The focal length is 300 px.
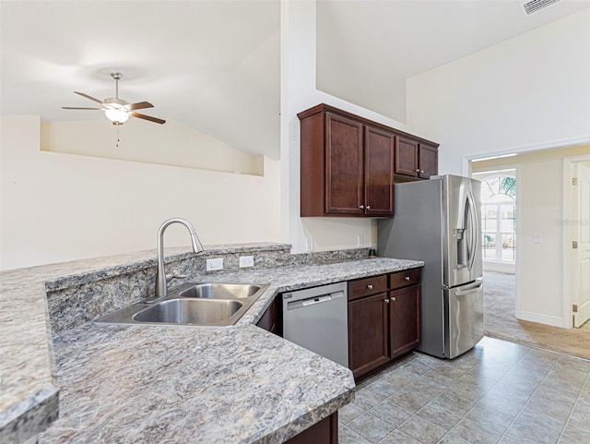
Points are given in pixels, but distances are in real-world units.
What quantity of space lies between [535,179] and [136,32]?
501 centimetres

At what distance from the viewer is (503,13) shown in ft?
9.59

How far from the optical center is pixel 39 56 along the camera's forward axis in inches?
115

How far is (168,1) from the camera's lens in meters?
2.53

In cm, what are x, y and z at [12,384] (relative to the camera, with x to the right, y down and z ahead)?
(-39, 22, 41)

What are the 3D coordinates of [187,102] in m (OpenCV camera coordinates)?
(-1.86, -2.07, 5.10)

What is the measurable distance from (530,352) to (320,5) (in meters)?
4.06

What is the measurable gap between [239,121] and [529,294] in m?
5.30

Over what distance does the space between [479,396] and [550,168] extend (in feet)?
10.5

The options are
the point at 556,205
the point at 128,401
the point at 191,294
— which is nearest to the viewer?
the point at 128,401

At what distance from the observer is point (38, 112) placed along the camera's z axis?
4445mm

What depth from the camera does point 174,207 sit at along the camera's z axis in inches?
230

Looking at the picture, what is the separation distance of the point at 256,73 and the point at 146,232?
3.48m

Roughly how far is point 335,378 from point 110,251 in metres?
5.46

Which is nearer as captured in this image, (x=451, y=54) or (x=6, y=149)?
(x=451, y=54)

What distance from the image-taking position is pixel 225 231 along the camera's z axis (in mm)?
6594

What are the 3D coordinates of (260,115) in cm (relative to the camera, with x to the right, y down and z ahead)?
(-60, -183, 510)

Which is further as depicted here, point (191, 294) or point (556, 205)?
point (556, 205)

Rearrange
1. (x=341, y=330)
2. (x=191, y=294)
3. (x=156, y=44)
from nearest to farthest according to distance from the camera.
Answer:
(x=191, y=294)
(x=341, y=330)
(x=156, y=44)

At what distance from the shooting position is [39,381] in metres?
0.41

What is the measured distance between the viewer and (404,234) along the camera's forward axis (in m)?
3.07

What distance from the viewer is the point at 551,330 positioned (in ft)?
11.6
